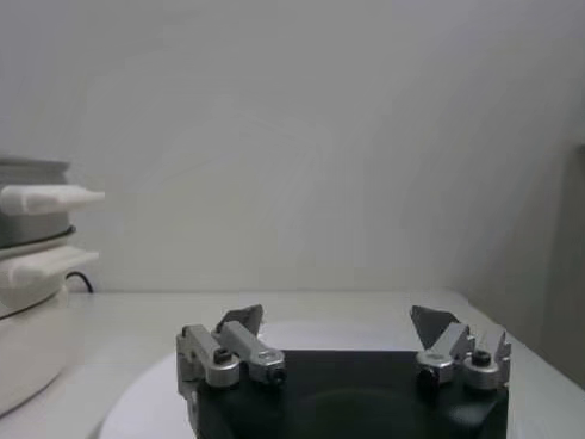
(1) What's the camera depth reading for the point at (473, 116)?
Solution: The z-distance from the camera to the point at (473, 116) is 648mm.
(2) Give an estimate of the distance between the point at (560, 310) and the point at (201, 222).
Solution: distance from the point at (560, 310) to the point at (201, 222) is roughly 678mm
(3) Calculate the distance from the point at (197, 22) to the point at (82, 142).
Solution: The actual distance between the point at (197, 22) and the point at (82, 142) is close to 279mm.
